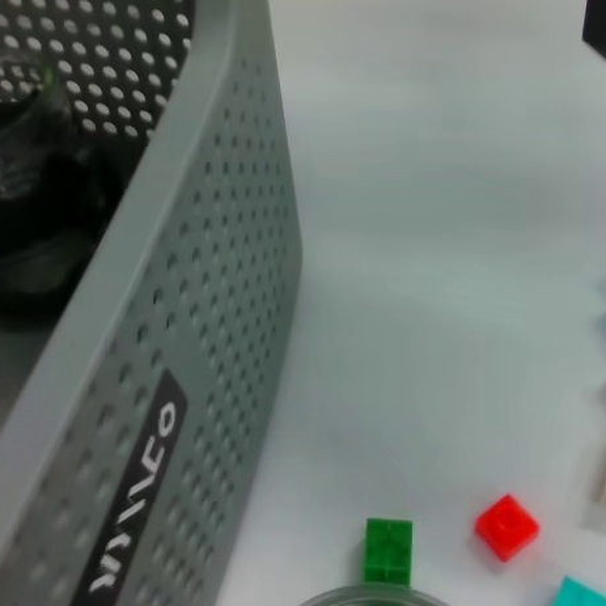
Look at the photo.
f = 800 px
viewer distance to the green block at [389, 549] (cm):
26
